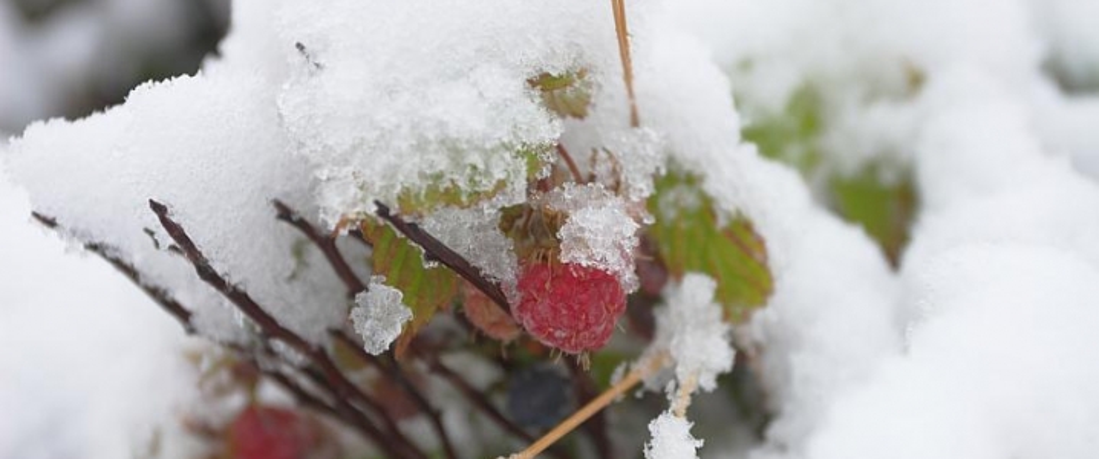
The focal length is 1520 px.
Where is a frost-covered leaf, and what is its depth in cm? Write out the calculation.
Location: (466, 185)
Edge pixels: (397, 207), (548, 156)
Apparent size = √((548 − 397)² + (207 − 156)²) = 159 px
True size ≈ 2.3 cm
Depth = focal length × true size ÷ apparent size = 1520 × 2.3 ÷ 159 = 22.0 cm
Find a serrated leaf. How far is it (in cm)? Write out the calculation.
Location: (709, 245)
Edge pixels: (657, 179), (763, 303)
Apparent size = √((763 − 657)² + (303 − 179)²) = 163 px
True size ≈ 2.9 cm
Depth = focal length × true size ÷ apparent size = 1520 × 2.9 ÷ 163 = 27.0 cm
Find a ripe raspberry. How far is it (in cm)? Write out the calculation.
Location: (568, 305)
Edge pixels: (519, 292), (619, 315)
Apparent size = √((619 − 519)² + (315 − 292)²) = 103 px
True size ≈ 1.5 cm
Depth = focal length × true size ÷ apparent size = 1520 × 1.5 ÷ 103 = 22.1 cm
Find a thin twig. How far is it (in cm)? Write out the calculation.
Location: (132, 277)
Edge pixels: (31, 213), (196, 331)
Apparent size = √((196 − 31)² + (331 − 213)²) = 203 px
True size ≈ 3.4 cm
Depth = focal length × true size ÷ apparent size = 1520 × 3.4 ÷ 203 = 25.5 cm
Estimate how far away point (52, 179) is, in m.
0.245
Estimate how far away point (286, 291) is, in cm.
26.2
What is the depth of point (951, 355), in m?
0.239
